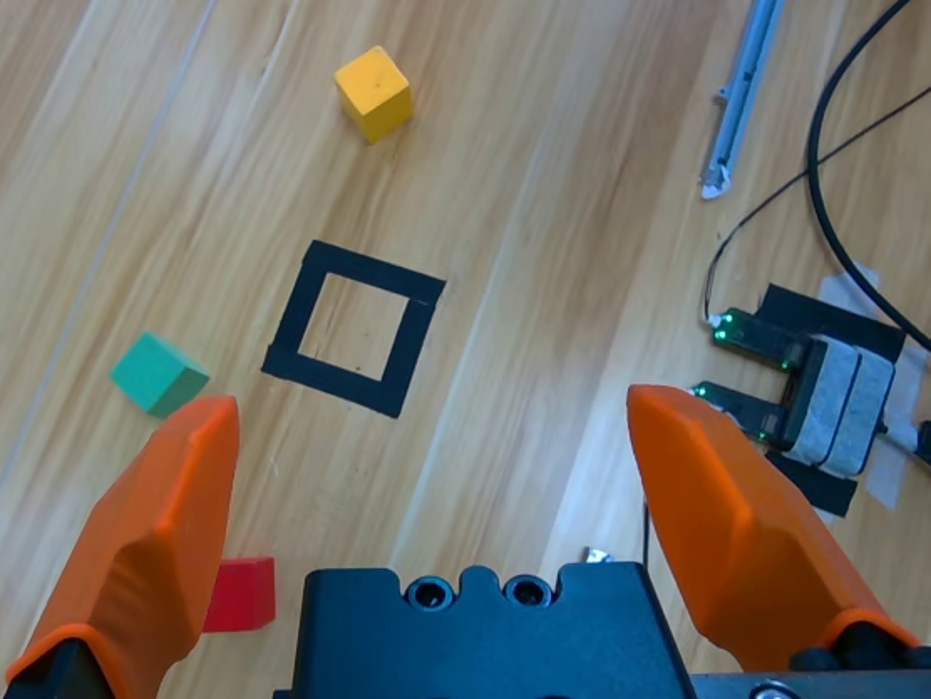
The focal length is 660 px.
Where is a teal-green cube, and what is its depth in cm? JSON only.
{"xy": [158, 374], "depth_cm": 43.0}
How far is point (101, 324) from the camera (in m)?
0.485
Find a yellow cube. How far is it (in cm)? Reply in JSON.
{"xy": [374, 93], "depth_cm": 45.0}
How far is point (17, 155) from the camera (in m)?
0.520
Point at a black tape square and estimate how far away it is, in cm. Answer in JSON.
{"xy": [352, 327], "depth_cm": 46.2}
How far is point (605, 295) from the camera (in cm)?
44.4
